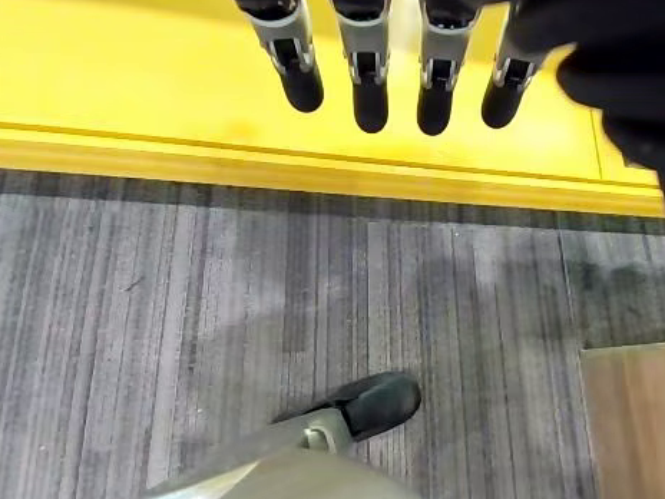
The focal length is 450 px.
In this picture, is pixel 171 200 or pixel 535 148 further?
pixel 171 200

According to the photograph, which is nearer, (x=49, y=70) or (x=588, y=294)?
(x=49, y=70)

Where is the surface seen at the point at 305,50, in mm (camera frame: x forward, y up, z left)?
(131, 57, 7)

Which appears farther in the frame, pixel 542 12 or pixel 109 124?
pixel 109 124

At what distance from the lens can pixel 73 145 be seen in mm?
430

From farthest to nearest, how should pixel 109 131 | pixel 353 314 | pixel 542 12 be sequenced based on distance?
pixel 353 314 > pixel 109 131 > pixel 542 12

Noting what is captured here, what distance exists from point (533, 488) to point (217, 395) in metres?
0.42

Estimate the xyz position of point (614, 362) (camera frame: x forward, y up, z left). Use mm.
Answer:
(517, -141, -351)

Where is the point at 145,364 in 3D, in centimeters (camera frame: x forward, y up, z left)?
(56.1, -13.7, 21.8)

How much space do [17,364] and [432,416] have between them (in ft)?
1.60

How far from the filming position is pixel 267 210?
2.067 ft

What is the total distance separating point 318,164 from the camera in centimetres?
44.0

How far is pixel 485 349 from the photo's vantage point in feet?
1.95

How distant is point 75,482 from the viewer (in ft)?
1.71

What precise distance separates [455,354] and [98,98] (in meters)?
0.49

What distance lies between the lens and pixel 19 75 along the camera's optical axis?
43.9cm

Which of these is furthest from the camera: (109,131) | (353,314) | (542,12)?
(353,314)

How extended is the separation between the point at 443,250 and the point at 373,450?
0.934 ft

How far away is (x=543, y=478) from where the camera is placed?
552 mm

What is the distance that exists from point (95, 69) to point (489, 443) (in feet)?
1.99

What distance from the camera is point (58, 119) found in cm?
42.8

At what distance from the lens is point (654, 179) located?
1.523 feet

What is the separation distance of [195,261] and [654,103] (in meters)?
0.58
